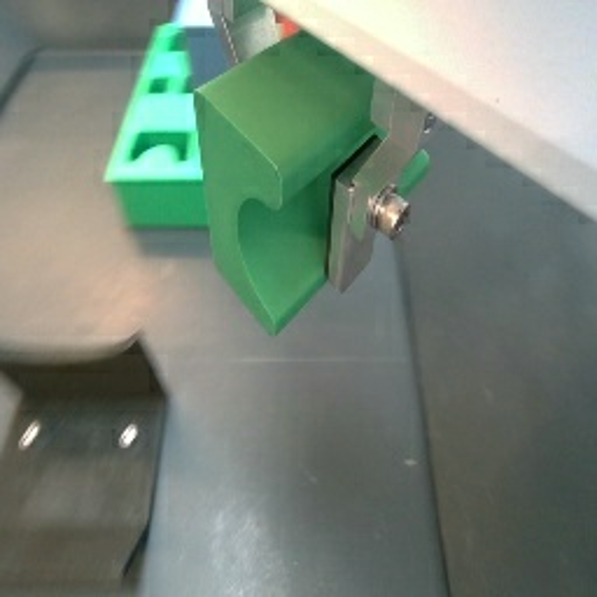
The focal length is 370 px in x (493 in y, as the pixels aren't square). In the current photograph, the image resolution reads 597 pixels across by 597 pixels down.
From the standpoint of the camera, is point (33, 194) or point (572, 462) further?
point (33, 194)

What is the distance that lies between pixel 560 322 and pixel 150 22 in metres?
0.566

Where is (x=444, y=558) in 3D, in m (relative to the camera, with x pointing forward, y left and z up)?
(0.248, -0.105, -0.134)

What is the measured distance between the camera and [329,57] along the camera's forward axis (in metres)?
0.111

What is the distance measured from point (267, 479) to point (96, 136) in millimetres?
384

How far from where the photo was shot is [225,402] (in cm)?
29.8

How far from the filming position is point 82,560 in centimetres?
22.1

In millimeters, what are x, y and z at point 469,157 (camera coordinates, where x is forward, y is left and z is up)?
(327, -161, 96)

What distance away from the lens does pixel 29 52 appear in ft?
1.732

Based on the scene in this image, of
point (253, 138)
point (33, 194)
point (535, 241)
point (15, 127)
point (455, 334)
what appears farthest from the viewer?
point (15, 127)

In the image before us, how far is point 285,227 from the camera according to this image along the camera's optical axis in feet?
0.449

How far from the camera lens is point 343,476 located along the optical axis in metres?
0.272

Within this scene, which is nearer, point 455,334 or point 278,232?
point 278,232

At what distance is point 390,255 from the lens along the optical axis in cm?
36.6

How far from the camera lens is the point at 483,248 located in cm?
28.9

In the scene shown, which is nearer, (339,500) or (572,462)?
(572,462)

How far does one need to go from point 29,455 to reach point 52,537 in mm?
59

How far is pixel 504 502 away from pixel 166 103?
409 millimetres

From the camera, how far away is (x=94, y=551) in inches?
8.96

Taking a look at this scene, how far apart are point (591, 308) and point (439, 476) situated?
0.414ft

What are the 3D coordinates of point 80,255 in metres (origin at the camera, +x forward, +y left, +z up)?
(0.366, 0.214, 0.033)

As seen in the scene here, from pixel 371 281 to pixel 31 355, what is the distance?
0.282m

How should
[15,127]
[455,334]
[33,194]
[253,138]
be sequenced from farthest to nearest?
[15,127], [33,194], [455,334], [253,138]
